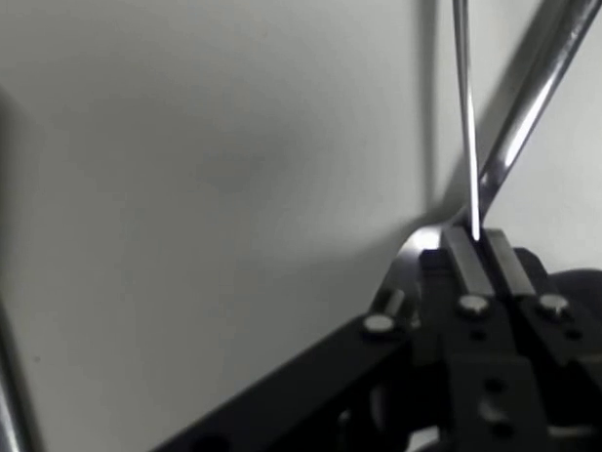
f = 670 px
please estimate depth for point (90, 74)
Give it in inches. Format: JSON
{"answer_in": 7.4}

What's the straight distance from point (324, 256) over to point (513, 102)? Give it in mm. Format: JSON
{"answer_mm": 64}

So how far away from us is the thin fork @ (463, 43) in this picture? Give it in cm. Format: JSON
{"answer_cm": 16.9}

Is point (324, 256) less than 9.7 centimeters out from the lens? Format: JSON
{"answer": false}

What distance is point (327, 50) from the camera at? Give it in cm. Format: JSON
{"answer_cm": 17.6}

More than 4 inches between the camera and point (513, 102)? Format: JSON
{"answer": true}

